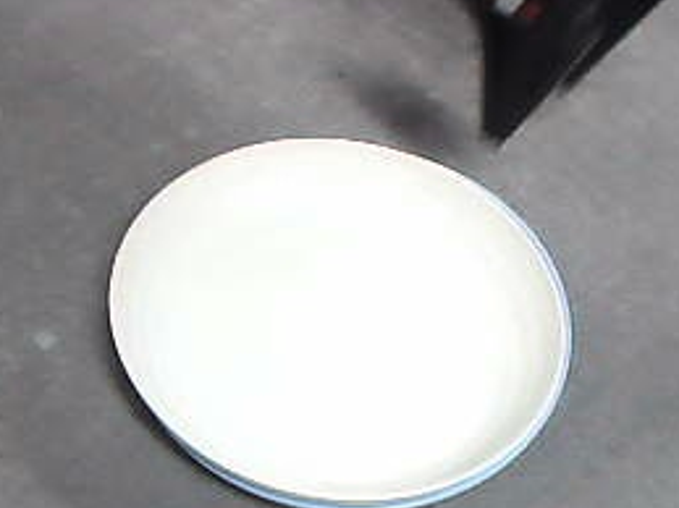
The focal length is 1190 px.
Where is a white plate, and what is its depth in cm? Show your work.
Pixel: (342, 320)
Opposite edges: (111, 327), (570, 327)
Apparent size = 570 - 111 = 459 px
Real size ≈ 21.0 cm
Depth = focal length · real size / apparent size = 1190 · 21.0 / 459 = 54.4 cm
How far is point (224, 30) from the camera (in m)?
0.666
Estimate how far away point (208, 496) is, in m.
0.501
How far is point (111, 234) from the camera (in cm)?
57.5
